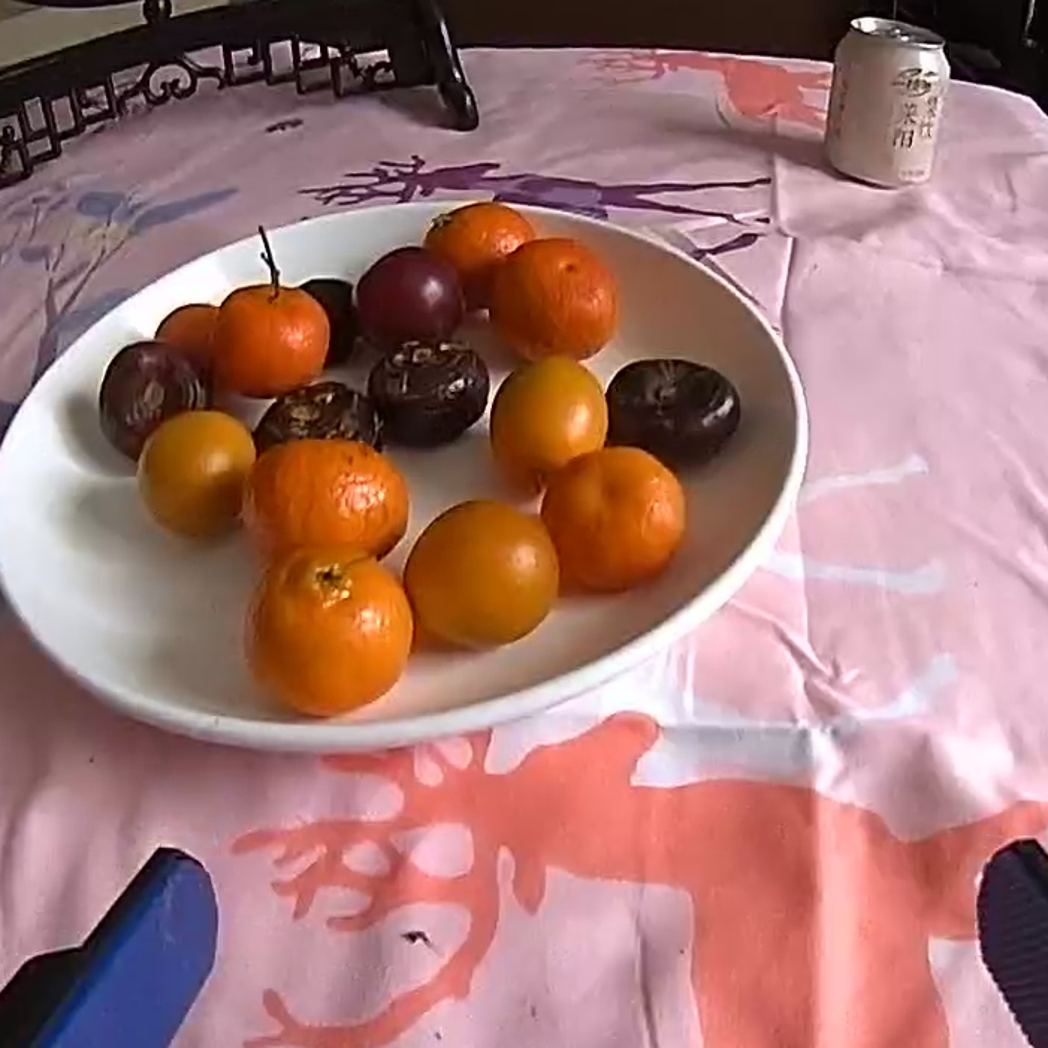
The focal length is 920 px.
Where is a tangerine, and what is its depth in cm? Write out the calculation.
Pixel: (479, 577)
Edge pixels: (410, 600), (554, 548)
Apparent size = √((554 − 410)² + (600 − 548)²) = 153 px
True size ≈ 3.7 cm
Distance = focal length × true size / apparent size = 920 × 3.7 / 153 = 22.2 cm
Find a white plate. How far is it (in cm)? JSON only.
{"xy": [138, 610], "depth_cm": 23.9}
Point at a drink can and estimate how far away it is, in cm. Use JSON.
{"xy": [885, 71], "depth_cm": 41.5}
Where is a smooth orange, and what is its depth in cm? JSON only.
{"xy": [329, 624], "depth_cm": 20.1}
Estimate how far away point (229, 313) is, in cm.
26.9
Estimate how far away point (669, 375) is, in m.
0.281
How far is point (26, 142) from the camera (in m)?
0.474
